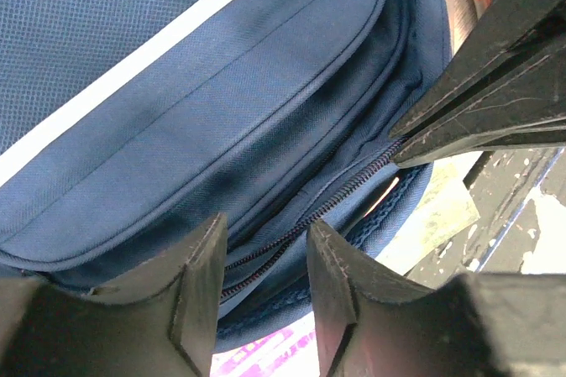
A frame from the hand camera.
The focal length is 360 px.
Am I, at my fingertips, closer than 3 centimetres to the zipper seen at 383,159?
no
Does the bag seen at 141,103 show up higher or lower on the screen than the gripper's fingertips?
higher
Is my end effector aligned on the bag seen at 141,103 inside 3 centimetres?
no
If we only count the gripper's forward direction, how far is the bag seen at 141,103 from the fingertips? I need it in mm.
~42 millimetres
